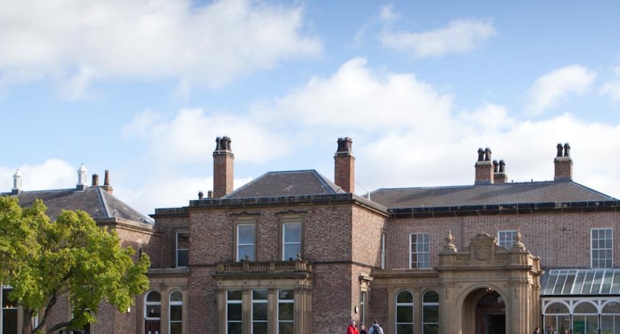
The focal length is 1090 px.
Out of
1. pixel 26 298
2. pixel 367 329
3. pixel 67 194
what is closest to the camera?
pixel 26 298

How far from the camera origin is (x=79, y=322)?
133ft

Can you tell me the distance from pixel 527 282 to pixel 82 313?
17.8 meters

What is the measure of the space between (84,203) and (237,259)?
8.84m

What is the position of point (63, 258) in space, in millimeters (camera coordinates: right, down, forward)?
(-9057, 3361, 40145)

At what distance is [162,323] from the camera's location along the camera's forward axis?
166 ft

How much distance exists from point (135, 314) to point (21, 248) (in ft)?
39.6

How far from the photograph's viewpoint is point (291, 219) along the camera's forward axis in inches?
1926

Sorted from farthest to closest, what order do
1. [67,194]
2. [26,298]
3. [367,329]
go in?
1. [67,194]
2. [367,329]
3. [26,298]

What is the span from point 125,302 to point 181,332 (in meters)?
10.1

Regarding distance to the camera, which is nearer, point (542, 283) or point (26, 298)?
point (26, 298)

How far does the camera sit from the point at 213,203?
50.2 meters

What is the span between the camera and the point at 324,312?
4727cm

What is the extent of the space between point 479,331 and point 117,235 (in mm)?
17372

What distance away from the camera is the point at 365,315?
48.9 m

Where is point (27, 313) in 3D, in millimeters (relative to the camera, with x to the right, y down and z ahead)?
(-10874, 5657, 42008)

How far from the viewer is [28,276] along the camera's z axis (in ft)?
129

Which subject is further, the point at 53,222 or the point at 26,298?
the point at 53,222

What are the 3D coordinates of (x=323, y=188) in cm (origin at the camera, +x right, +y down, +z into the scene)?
(60, 98, 4955)

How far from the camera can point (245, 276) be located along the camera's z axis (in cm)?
4815

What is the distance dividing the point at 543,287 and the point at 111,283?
18.5m

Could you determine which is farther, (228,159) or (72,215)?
(228,159)

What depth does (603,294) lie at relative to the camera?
147 ft
